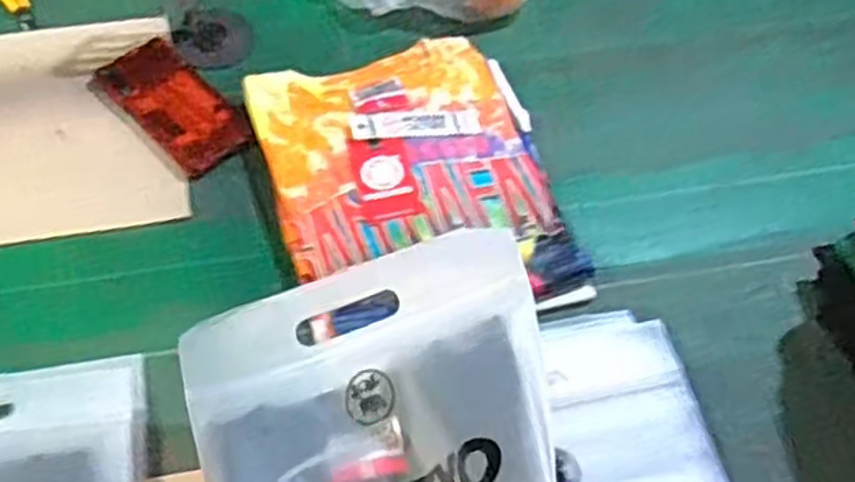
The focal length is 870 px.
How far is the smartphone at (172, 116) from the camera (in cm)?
81.7
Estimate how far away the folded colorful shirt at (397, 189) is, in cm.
75.6
